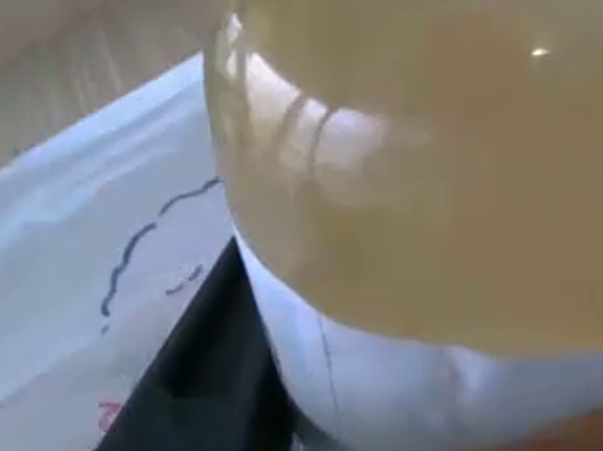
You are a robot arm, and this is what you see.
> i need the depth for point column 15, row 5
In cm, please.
46.5 cm.
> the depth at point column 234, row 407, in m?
Around 0.081 m.
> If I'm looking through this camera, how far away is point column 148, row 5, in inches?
The camera is 18.2 in from point column 148, row 5.
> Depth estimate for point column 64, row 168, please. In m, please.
0.162 m, roughly.
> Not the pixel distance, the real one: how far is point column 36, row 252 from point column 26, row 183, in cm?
My estimate is 1.6 cm.
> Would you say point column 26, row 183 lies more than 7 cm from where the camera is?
yes
